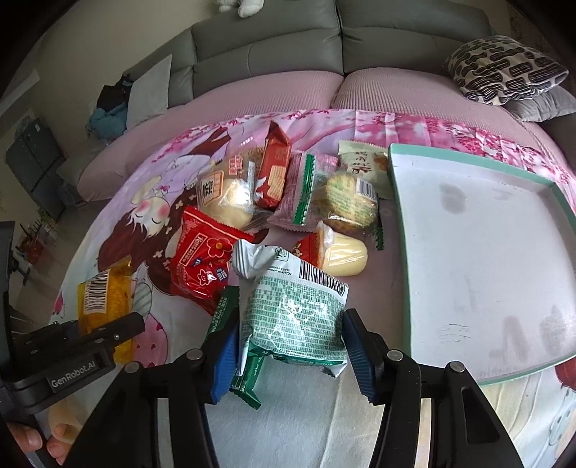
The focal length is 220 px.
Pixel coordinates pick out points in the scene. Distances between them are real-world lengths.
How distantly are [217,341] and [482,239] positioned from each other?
0.727 feet

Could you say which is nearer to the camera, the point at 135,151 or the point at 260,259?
the point at 260,259

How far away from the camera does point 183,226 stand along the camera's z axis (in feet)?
0.53

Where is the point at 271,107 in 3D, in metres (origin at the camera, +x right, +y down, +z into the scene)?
(-0.048, -0.344, 0.436)

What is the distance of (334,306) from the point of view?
0.11m

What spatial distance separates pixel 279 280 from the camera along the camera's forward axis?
0.10 metres

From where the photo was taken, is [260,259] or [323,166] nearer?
[260,259]

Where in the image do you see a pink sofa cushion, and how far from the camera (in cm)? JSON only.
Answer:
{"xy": [274, 93], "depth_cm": 50.0}

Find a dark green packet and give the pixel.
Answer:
(248, 374)

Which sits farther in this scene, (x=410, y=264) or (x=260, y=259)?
(x=410, y=264)

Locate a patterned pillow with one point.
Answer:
(504, 68)

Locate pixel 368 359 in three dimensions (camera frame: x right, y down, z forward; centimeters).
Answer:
(2.9, 4.0, 7.3)

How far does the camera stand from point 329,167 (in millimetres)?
200

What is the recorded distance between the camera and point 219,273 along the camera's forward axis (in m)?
0.16

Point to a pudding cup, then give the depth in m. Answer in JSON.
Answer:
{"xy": [338, 252], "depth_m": 0.145}

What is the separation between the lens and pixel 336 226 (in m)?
0.16

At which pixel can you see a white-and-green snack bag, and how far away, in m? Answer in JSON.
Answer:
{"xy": [292, 309], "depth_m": 0.096}

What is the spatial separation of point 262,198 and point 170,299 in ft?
0.42

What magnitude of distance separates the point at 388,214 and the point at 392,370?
0.15m

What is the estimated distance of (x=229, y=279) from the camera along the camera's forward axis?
17.5 centimetres

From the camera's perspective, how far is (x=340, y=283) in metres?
0.12

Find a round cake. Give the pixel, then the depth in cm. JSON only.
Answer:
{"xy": [346, 201], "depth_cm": 16.1}

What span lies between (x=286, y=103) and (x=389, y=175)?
1.273 ft
